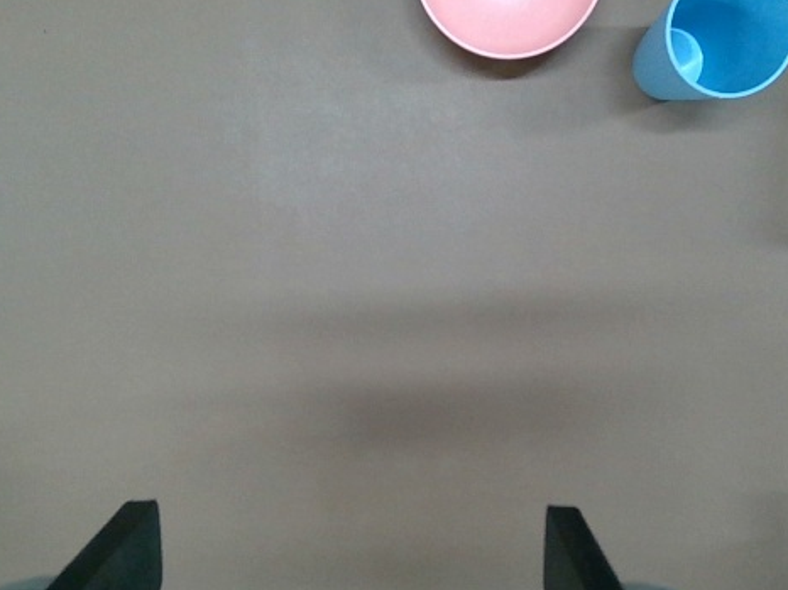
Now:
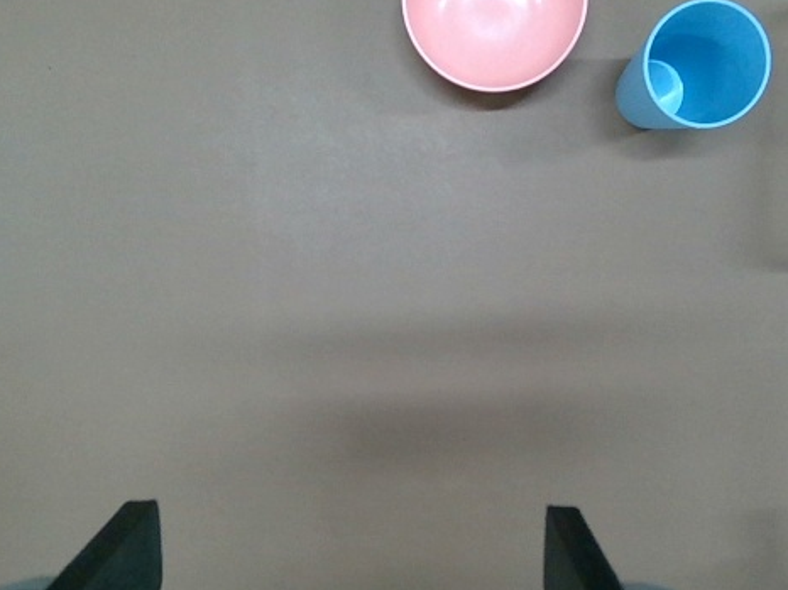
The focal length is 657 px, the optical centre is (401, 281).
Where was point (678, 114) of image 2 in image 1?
[699, 83]
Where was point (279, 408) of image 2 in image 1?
[282, 384]
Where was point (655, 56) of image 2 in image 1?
[676, 23]
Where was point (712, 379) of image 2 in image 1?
[725, 359]
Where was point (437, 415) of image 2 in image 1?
[443, 393]
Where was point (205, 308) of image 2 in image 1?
[206, 282]
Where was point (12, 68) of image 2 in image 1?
[5, 30]
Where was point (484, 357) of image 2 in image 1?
[492, 334]
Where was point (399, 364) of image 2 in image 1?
[405, 341]
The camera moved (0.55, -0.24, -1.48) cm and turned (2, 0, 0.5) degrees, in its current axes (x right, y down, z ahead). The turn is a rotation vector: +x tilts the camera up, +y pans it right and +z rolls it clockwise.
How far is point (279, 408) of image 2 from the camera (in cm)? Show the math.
Same point in image 1: (282, 384)
Lens distortion: small
With the camera's turn undone = (282, 384) rotated by (-2, 0, -0.5) degrees = (282, 409)
Shift in x = 282 - 279 = 3 px, too small to triangulate
Depth by eye ≈ 56.0 cm
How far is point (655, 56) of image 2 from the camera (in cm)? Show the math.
Same point in image 1: (676, 23)
Lens distortion: small
With the camera's turn undone = (676, 23) rotated by (-2, 0, -0.5) degrees = (670, 47)
Shift in x = 670 - 655 = 15 px
Pixels from centre = 670 - 401 = 269 px
Depth = (focal length × move right - pixels from centre × move ahead) / shift = (657 × 0.55 - 269 × (-1.48)) / 15 = (361.35 - (-398.12)) / 15 = 759.47 / 15 = 50.6 cm
